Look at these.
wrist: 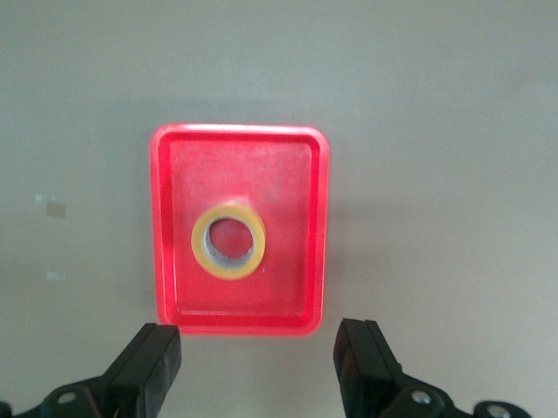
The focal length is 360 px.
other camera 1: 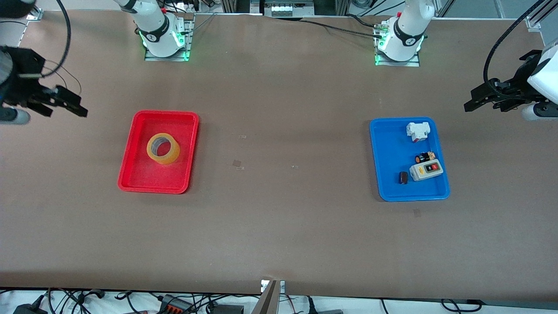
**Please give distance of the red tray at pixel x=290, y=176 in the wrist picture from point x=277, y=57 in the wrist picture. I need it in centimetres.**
17.8 cm

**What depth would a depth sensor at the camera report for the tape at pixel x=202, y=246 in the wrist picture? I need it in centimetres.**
54.4 cm

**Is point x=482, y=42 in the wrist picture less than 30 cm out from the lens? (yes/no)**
No

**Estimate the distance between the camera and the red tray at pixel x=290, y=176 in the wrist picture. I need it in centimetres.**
56.9 cm

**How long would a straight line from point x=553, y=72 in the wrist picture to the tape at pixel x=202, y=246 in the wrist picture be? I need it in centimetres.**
59.2 cm

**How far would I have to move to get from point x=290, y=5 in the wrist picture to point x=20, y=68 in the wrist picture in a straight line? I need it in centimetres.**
41.1 cm

